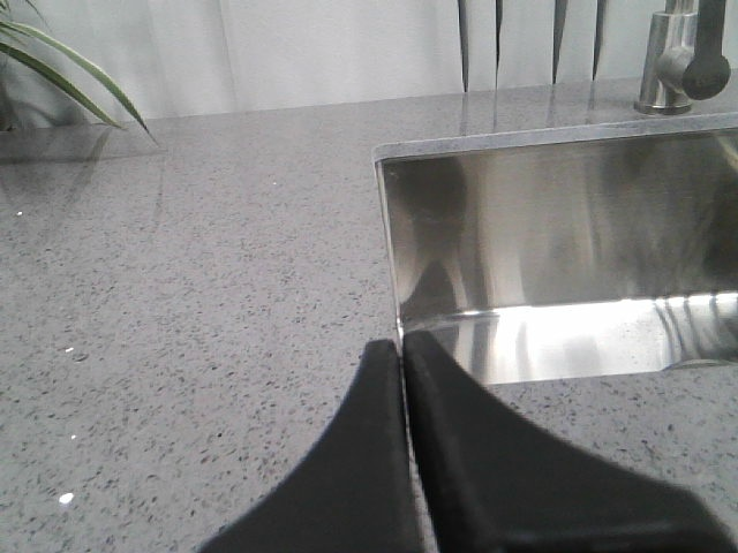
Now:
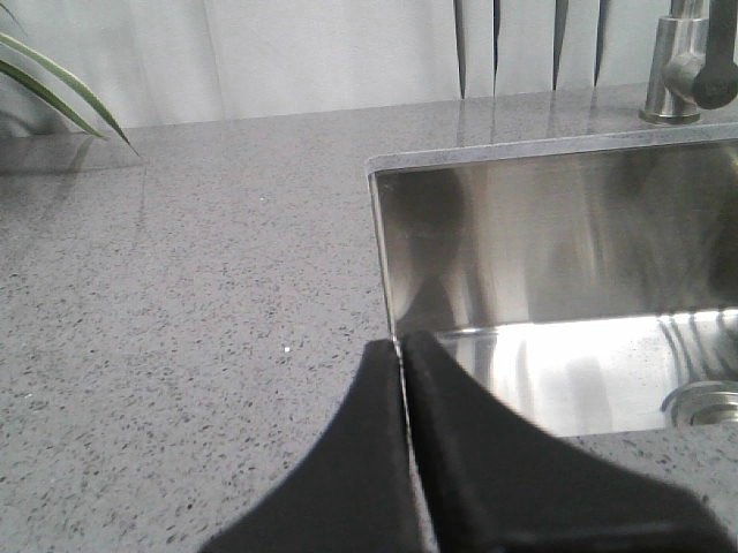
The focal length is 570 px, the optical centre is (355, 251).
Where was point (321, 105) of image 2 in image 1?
[329, 98]
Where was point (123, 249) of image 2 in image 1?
[148, 227]
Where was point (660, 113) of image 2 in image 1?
[653, 104]
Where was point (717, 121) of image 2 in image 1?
[708, 112]
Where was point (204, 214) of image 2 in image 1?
[221, 197]
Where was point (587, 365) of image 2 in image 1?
[584, 345]
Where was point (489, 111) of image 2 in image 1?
[491, 103]
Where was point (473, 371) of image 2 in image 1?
[473, 353]
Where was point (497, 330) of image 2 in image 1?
[497, 312]
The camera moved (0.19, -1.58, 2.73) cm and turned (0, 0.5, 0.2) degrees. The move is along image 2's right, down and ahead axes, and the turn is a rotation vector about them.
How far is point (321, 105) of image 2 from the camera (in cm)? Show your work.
In image 1: (329, 98)
Lens distortion: small
Without the rotation = (329, 98) rotated by (0, -0.5, -0.2) degrees = (323, 98)
Disparity in y = 98 - 105 = -7 px, too small to triangulate
Depth by eye ≈ 65.9 cm
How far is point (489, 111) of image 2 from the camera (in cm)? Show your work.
In image 1: (491, 103)
Lens distortion: small
Without the rotation = (491, 103) rotated by (0, -0.5, -0.2) degrees = (485, 103)
Disparity in y = 103 - 111 = -8 px, too small to triangulate
Depth by eye ≈ 60.8 cm
